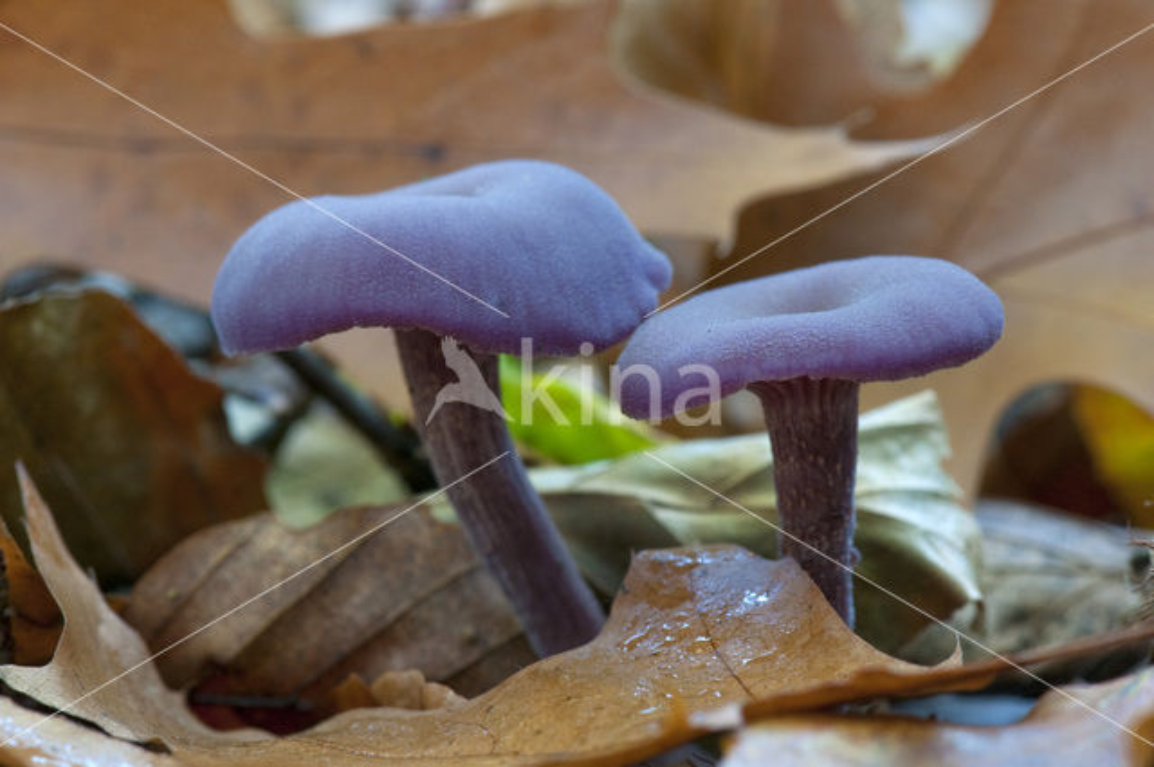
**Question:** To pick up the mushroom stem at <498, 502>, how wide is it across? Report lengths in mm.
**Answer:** 7 mm.

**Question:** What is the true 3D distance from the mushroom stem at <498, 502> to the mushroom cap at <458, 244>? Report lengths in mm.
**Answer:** 30 mm.

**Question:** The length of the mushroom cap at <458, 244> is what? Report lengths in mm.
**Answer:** 36 mm.

